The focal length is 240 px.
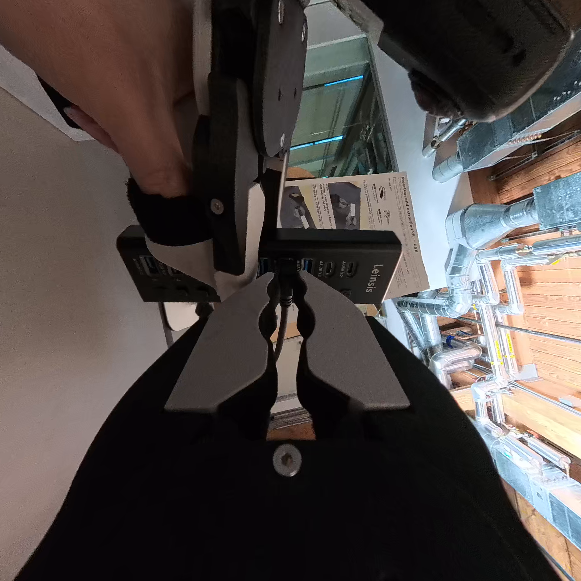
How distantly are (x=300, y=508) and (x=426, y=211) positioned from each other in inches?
127.94

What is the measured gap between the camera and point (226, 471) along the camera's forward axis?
49mm

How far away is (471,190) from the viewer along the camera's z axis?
108.63 inches

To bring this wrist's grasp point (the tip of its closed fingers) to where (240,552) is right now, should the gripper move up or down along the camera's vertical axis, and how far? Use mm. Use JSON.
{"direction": "down", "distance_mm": 49}

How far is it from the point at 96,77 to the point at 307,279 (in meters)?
0.10

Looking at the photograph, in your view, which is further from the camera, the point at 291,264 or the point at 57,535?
the point at 291,264

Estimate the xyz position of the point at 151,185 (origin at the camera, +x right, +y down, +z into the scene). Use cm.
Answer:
(-5.6, -4.2, 9.8)

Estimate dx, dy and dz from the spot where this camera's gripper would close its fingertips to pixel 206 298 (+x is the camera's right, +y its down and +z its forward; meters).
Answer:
(-0.052, 0.013, 0.009)

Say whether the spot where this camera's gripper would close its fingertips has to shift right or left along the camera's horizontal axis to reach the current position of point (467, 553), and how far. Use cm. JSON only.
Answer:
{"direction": "right", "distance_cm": 2.9}

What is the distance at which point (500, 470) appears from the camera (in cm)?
247.8

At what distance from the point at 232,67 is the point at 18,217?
284 mm

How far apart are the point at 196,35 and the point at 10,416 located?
0.29 meters

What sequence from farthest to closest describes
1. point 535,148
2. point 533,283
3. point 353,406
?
1. point 533,283
2. point 535,148
3. point 353,406

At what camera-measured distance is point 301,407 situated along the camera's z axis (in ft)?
13.78

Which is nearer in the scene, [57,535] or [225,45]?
[57,535]

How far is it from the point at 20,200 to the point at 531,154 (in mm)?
3408

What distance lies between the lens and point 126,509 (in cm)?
4.4

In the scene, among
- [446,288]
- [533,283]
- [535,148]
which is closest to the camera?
[535,148]

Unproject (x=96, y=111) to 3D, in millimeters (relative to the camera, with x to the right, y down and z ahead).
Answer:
(-68, -63, 86)

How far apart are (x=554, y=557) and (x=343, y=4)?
5.17 metres

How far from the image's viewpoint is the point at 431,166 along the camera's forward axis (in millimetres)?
2748

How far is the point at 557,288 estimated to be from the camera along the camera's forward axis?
2.36 metres

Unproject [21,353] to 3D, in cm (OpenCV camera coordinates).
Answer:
(-23.1, 5.4, 20.9)

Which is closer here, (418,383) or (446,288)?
(418,383)

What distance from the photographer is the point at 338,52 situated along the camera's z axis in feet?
9.30

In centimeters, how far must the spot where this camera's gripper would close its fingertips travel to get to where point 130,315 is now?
31.5

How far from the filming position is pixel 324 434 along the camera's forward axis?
222mm
